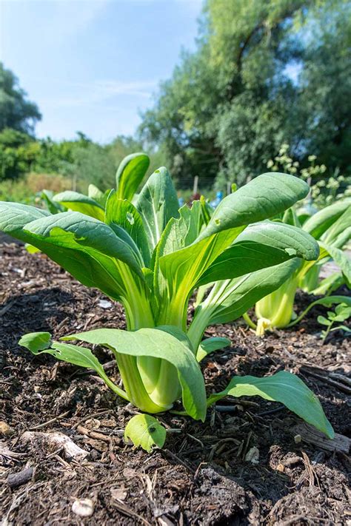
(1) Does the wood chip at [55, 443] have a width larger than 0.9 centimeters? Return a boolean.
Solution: true
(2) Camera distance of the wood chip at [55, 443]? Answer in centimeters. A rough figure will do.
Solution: 45 centimeters.
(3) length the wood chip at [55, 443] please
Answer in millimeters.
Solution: Best guess, 68 millimeters.
